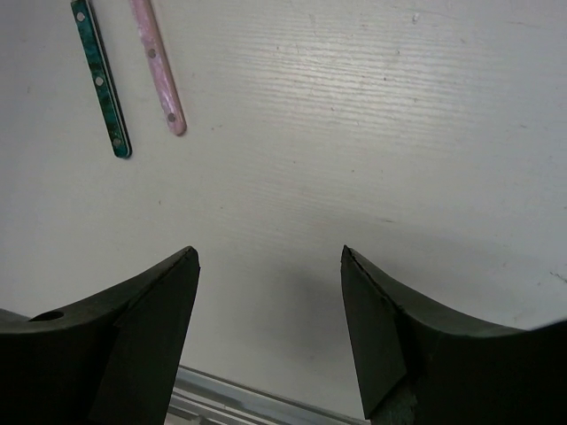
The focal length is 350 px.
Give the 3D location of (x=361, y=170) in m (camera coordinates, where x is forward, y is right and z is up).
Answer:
(0.235, 0.052, 0.032)

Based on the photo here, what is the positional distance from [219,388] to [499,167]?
0.878ft

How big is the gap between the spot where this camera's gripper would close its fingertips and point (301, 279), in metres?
0.112

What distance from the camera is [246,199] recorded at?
255 mm

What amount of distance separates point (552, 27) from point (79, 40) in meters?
0.320

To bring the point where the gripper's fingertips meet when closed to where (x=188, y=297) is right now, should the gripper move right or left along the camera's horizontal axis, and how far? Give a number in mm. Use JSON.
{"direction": "left", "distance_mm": 31}

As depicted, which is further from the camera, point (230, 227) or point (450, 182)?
point (230, 227)

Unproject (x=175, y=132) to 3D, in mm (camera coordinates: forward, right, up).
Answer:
(253, -79, 63)

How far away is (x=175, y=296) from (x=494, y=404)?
0.097m

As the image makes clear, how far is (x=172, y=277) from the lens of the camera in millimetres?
115

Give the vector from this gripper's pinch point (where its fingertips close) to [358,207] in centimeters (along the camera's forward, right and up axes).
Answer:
(9.0, 5.8, 2.4)

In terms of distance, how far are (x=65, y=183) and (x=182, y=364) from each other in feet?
0.593

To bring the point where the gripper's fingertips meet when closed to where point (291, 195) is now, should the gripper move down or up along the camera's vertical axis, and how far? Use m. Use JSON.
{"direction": "up", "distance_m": 0.033}

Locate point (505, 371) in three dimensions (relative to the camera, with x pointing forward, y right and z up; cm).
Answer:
(4.6, 3.0, -2.1)

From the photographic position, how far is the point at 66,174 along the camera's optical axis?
11.21 inches

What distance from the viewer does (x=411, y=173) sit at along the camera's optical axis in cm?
22.8

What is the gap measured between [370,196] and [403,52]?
9.3cm

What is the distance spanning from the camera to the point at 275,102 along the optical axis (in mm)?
239

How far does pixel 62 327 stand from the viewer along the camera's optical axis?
0.064 m

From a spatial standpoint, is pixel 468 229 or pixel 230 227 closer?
pixel 468 229

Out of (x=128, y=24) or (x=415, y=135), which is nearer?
(x=415, y=135)

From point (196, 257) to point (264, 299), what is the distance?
5.10 inches

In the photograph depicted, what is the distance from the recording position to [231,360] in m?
0.281

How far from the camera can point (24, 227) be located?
0.303 meters

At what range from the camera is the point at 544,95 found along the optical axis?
205 millimetres
